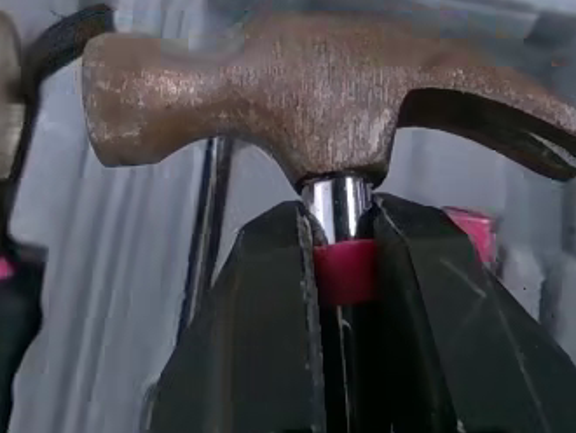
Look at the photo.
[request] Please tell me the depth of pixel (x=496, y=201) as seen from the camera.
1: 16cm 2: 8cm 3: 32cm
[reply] 1
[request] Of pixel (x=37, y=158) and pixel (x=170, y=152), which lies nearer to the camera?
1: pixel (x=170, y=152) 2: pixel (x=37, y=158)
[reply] 1
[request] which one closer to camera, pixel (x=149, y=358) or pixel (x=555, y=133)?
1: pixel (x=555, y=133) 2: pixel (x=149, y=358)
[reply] 1
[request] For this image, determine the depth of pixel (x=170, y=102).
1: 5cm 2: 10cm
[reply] 2
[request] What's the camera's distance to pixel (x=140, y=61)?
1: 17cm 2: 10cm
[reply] 2
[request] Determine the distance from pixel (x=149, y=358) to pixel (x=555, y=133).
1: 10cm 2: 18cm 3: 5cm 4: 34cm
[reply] 1
